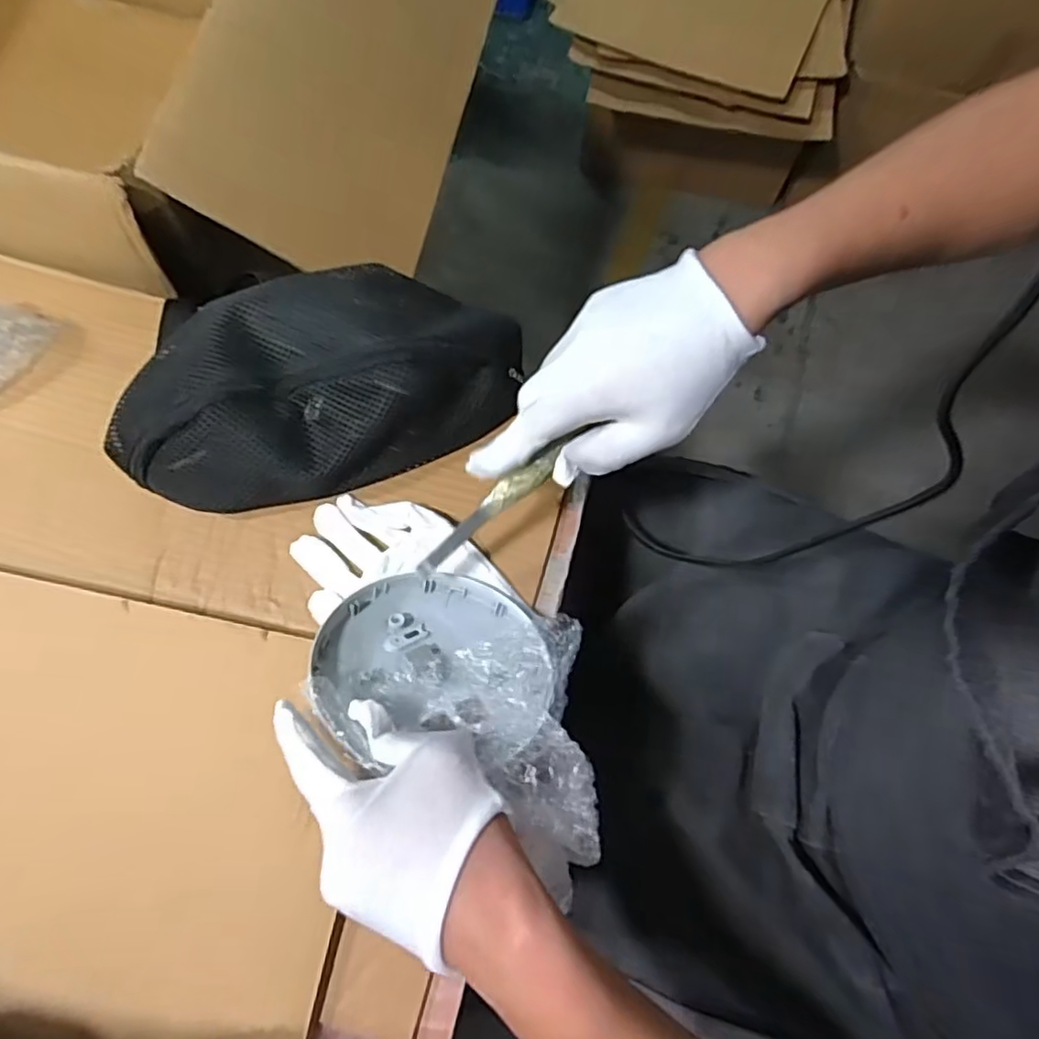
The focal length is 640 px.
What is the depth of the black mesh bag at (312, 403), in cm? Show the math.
Opposite edges: (104, 437), (521, 332)
Real size ~ 29.4 cm
Size in pixels = sqrt((521 - 104)**2 + (437 - 332)**2) = 430 px
Distance from the camera = focal length * real size / size in pixels = 640 * 29.4 / 430 = 43.8 cm
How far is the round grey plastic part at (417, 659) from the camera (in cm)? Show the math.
Opposite edges: (309, 673), (554, 673)
Real size ~ 14.3 cm
Size in pixels = 554 - 309 = 245 px
Distance from the camera = focal length * real size / size in pixels = 640 * 14.3 / 245 = 37.4 cm
